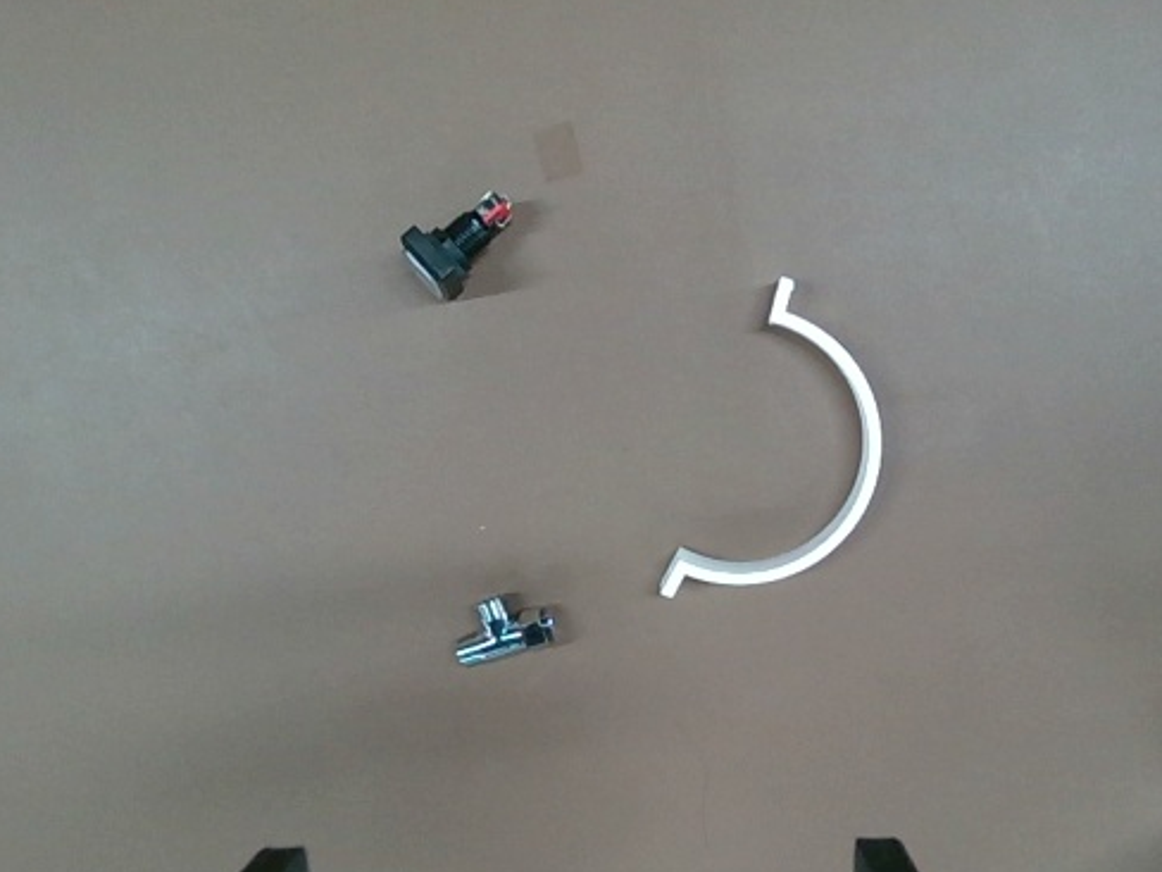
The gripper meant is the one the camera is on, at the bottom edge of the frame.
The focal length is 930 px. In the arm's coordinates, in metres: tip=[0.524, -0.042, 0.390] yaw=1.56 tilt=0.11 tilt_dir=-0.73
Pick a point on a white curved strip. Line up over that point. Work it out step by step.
White curved strip: pixel (698, 565)
Going straight down, the gripper lands at: (677, 504)
Gap right in the image ≈ 0.012 m
Gap up in the image ≈ -0.033 m
Image right, in the arm's axes = (cos(yaw), sin(yaw)) = (cos(1.56), sin(1.56)) = (0.011, 1.000)
Image up, in the arm's axes = (-sin(yaw), cos(yaw)) = (-1.000, 0.011)
Move = gap right · image right + gap up · image up = 0.012 · (0.011, 1.000) + (-0.033) · (-1.000, 0.011) = (0.033, 0.012) m
Target = tip + move = (0.524, -0.042) + (0.033, 0.012) = (0.557, -0.030) m
Distance to move = √(0.033² + 0.012²) = 0.035 m
Lined up before moving (within 0.02 m)? 0.035 ≥ 0.02, so no
